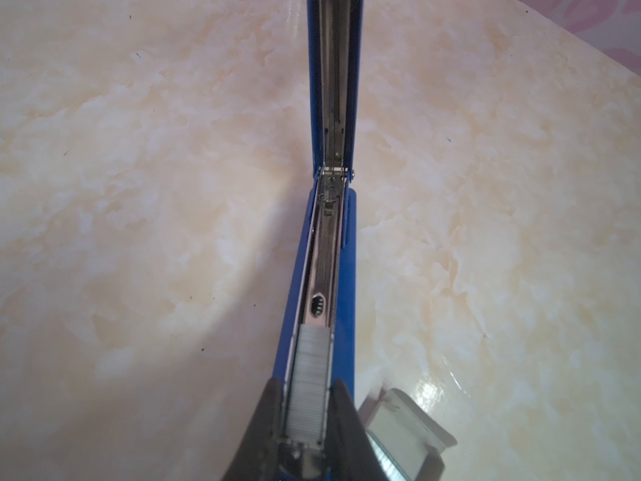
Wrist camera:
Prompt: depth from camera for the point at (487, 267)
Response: 7.9 inches

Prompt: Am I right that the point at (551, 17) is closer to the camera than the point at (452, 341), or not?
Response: no

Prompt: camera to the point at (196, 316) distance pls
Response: 5.7 inches

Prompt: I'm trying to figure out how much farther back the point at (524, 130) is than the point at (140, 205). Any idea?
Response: 4.4 inches

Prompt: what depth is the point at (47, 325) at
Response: 5.1 inches

